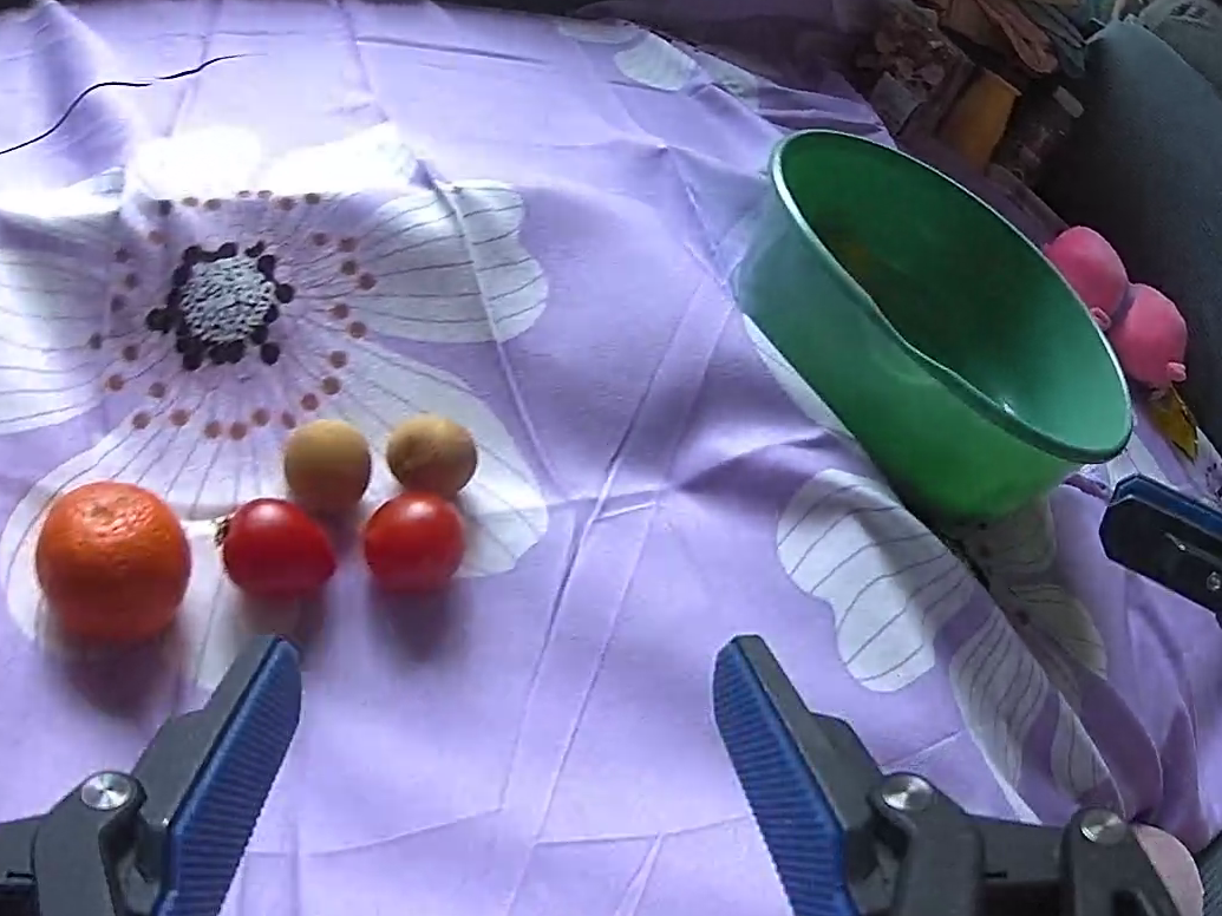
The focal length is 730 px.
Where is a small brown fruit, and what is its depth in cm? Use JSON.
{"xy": [431, 453], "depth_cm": 20.7}
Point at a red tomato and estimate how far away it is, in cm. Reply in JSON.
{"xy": [411, 538], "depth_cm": 19.0}
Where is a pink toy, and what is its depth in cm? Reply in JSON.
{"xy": [1075, 252], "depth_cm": 48.0}
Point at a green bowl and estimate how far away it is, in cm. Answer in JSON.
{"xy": [910, 305], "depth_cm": 35.6}
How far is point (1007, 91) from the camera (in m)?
0.583
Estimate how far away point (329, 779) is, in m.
0.161
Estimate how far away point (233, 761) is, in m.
0.087
